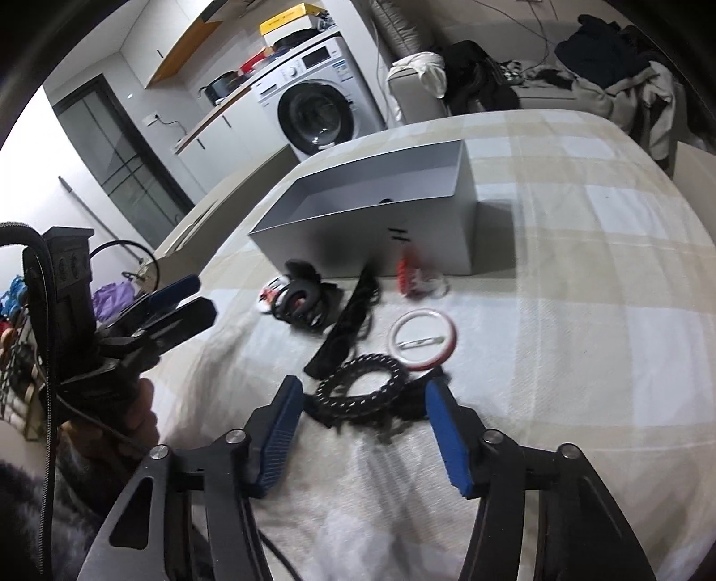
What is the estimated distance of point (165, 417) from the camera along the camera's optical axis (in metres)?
0.223

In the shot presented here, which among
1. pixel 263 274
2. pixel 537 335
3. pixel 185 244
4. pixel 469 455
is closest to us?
pixel 469 455

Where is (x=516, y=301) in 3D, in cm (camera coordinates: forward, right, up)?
(15.4, 9.4, 0.6)

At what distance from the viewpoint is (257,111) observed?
1.276m

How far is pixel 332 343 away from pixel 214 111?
2071 mm

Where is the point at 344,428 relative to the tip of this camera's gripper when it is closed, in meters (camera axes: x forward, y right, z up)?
(0.021, -0.014, -0.032)

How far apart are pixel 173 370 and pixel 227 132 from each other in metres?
1.939

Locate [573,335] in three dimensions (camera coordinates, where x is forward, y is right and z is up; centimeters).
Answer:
(12.5, 11.8, -1.4)

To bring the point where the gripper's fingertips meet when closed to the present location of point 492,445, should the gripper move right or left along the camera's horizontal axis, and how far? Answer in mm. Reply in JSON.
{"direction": "right", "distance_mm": 37}

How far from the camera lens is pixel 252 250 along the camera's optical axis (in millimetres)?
363

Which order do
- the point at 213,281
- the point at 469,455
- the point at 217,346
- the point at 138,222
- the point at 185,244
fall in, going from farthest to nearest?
the point at 138,222 > the point at 185,244 > the point at 213,281 > the point at 217,346 > the point at 469,455

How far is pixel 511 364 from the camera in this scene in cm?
13.3

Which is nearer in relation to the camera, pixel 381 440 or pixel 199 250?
pixel 381 440

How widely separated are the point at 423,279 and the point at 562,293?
97mm

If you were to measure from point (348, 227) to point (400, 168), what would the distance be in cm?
9.7

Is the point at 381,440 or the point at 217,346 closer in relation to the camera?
the point at 381,440

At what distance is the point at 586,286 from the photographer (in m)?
0.136

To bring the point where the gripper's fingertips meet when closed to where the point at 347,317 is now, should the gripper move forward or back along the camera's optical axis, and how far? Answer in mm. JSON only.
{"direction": "forward", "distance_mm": 65}

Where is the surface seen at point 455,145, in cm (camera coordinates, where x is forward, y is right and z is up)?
(19.1, 7.4, 13.6)

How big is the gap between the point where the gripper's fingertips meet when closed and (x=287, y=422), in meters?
0.047

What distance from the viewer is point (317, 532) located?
0.370ft

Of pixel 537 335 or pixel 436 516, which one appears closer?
pixel 436 516

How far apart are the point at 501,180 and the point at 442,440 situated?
260mm

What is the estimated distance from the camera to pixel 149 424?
156mm

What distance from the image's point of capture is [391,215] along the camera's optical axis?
164mm

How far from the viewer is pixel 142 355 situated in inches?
4.16

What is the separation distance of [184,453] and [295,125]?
164.5cm
